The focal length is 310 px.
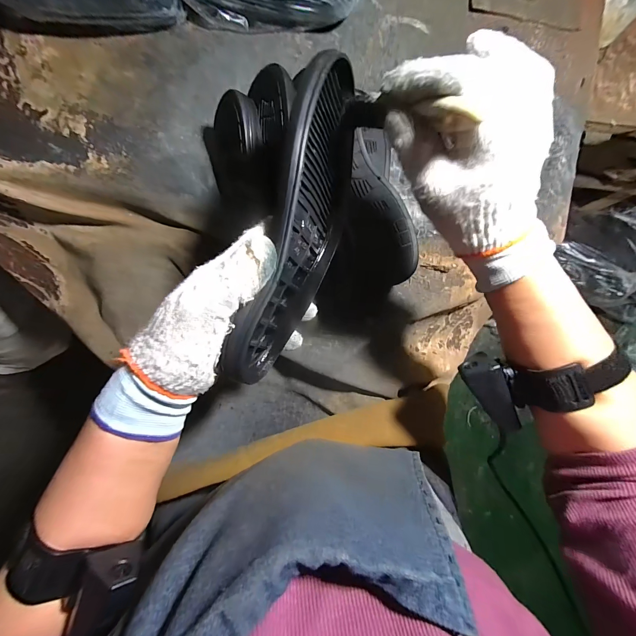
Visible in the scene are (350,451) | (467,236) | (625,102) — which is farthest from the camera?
(625,102)

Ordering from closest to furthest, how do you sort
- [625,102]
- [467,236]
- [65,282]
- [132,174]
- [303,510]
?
[303,510] → [467,236] → [132,174] → [65,282] → [625,102]

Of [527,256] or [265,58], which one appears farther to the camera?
[265,58]

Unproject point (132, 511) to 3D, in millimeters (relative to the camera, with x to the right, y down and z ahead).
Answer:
(-139, 145, 231)

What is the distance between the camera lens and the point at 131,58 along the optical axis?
1.405ft

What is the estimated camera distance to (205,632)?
14.8cm

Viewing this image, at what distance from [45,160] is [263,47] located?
337 millimetres

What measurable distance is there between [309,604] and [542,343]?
0.236 m

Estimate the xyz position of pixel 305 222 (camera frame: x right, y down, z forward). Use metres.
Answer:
(-0.010, -0.079, 0.254)

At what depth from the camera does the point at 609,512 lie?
214mm

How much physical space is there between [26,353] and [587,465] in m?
1.164

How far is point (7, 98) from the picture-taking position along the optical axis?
408 millimetres

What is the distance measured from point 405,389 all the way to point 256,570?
295mm

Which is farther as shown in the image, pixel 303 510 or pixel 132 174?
pixel 132 174

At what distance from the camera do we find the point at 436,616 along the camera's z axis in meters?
0.157

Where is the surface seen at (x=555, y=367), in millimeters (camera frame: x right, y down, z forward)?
(182, 38, 235)

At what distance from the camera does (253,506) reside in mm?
216

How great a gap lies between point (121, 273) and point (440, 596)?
1.460 ft

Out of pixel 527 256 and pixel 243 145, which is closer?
pixel 527 256

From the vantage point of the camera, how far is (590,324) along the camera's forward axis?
0.240 meters

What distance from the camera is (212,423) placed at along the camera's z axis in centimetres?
40.9

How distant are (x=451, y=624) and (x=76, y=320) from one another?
1.745ft

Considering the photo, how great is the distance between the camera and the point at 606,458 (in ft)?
0.746
